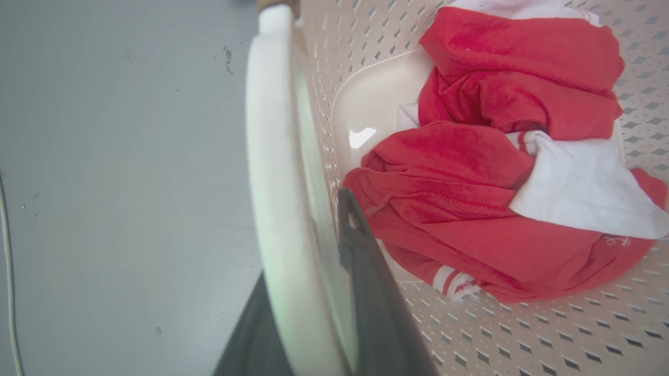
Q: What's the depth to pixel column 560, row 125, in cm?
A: It's roughly 19.1 cm from the lens.
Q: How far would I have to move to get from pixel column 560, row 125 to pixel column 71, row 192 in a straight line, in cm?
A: About 61.3 cm.
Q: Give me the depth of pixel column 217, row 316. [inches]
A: That's 14.4 in.
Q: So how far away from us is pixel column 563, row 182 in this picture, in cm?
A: Approximately 19.0 cm.
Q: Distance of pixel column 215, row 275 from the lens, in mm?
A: Estimated at 367 mm.
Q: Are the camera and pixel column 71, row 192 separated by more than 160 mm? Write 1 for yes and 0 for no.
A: 1
